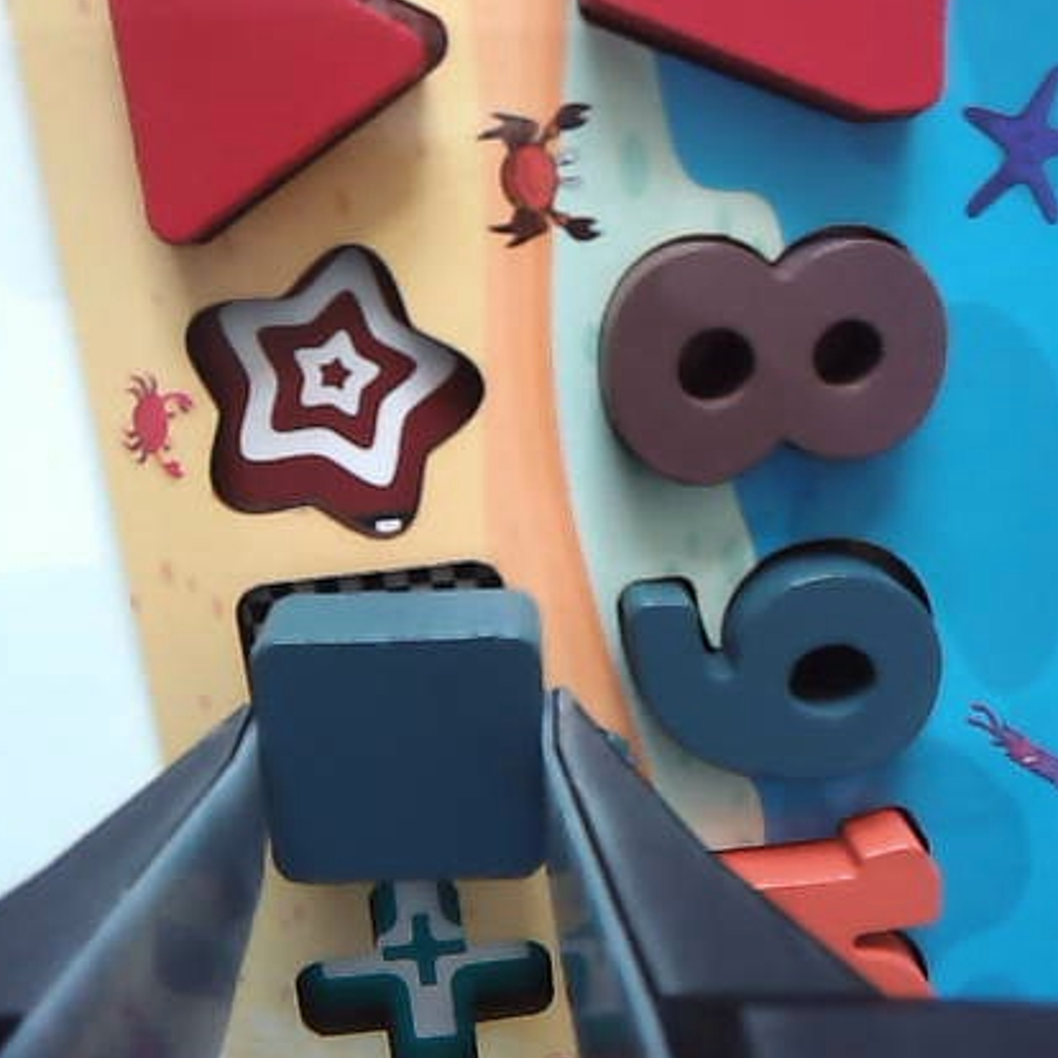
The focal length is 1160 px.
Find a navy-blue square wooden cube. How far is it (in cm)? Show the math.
Position in the image: (397, 698)
Edges: (394, 593), (402, 876)
Apparent span = √((402 - 394)² + (876 - 593)²) = 283 px
Real span ≈ 2.9 cm
Depth = focal length · real span / apparent span = 1160 · 2.9 / 283 = 11.9 cm
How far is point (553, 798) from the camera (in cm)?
10.0
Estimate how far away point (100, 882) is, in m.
0.078
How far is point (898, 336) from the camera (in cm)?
13.2
